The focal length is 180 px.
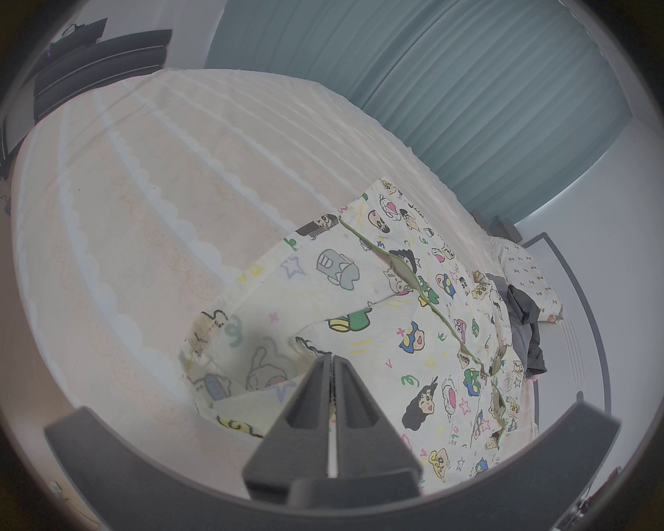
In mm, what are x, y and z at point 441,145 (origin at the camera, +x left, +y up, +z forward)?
(-846, 914, 1069)

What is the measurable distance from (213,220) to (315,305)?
11.2cm

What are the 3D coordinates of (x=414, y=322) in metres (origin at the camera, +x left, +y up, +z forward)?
(-0.097, -0.066, 0.190)

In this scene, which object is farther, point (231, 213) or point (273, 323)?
point (231, 213)

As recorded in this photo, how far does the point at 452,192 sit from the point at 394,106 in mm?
755

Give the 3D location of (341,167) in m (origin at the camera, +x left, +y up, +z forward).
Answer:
(-0.019, 0.175, 0.298)

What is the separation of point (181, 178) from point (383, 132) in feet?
3.199

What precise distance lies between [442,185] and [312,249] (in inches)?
43.98

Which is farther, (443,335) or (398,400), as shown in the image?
(443,335)

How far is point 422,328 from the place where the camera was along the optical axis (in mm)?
194

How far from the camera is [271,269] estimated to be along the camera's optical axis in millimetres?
139

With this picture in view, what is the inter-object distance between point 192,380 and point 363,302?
0.147 meters

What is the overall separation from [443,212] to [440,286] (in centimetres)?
39.5

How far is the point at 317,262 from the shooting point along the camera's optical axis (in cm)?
16.6

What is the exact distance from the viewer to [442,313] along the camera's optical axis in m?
0.225

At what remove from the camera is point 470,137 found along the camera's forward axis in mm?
933

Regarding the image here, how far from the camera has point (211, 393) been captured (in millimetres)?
76

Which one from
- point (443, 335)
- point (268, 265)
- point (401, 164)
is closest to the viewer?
point (268, 265)

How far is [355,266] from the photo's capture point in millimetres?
189

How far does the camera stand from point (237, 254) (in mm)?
132

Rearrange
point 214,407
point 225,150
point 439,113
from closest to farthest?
point 214,407
point 225,150
point 439,113

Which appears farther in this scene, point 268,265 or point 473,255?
point 473,255

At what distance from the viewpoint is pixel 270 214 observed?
169mm
